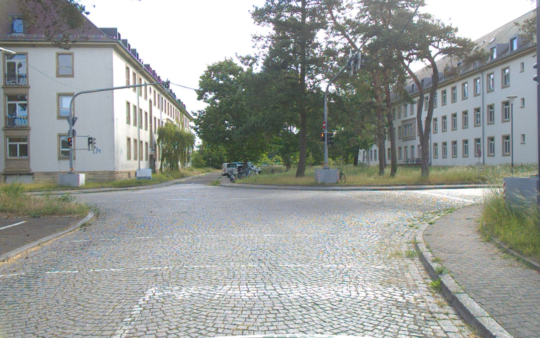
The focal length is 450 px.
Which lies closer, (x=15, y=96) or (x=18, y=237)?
(x=18, y=237)

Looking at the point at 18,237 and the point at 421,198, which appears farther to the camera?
the point at 421,198

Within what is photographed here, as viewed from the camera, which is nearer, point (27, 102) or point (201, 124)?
point (27, 102)

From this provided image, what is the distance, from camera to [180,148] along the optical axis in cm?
6007

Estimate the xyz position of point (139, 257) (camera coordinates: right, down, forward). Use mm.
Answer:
(-2273, 1460, 7649)

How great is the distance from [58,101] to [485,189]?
39.2 metres

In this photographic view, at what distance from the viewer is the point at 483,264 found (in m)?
6.62

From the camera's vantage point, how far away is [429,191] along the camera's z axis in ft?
77.9

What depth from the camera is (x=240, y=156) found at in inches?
1990

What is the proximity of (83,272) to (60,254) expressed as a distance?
6.05ft

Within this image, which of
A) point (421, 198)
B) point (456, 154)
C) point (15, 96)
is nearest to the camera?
point (421, 198)

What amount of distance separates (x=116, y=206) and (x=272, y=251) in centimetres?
1152

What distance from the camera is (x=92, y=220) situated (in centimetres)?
1225

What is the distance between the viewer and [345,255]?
25.2ft

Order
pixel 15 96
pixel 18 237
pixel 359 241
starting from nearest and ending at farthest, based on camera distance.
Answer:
pixel 359 241, pixel 18 237, pixel 15 96

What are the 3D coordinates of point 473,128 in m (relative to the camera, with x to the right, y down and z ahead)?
(24.57, -4.41, 56.13)

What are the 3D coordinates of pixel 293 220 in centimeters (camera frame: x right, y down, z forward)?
(52, 140, 1246)

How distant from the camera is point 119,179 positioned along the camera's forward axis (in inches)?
1657

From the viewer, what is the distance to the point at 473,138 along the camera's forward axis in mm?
56067

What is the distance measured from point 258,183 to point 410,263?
2679 cm

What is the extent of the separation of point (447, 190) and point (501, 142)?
30278 millimetres

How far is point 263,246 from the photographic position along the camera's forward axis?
850cm

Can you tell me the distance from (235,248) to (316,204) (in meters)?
9.45
